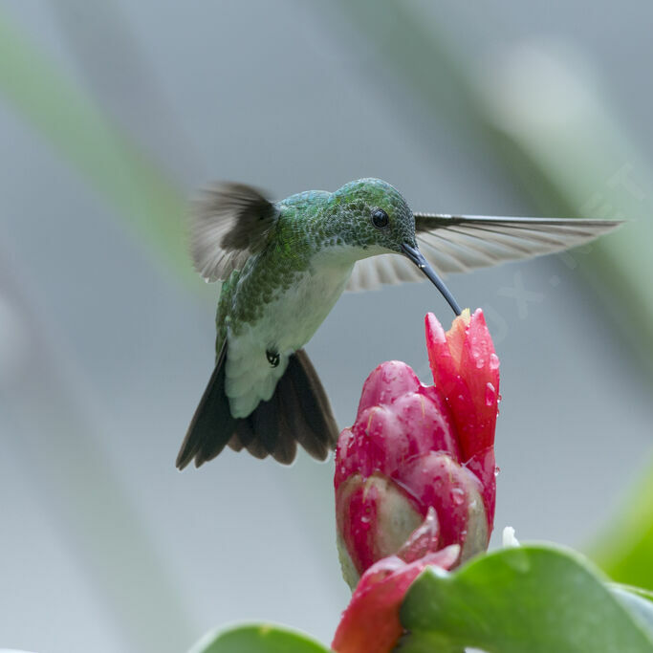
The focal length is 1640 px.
length the hummingbird at pixel (310, 284) please
=> Approx. 10.8 cm.
Depth to the hummingbird at pixel (310, 284), please.
=> Approx. 34.6 cm.
